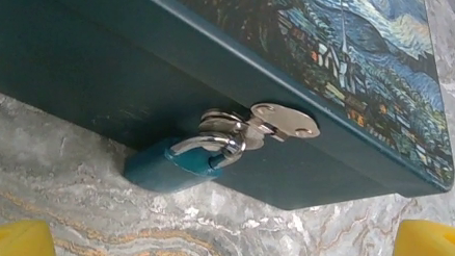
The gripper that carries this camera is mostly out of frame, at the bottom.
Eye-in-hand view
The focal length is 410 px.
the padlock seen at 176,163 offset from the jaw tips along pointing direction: 1.5 in
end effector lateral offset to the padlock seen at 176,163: Left: 0.6 in
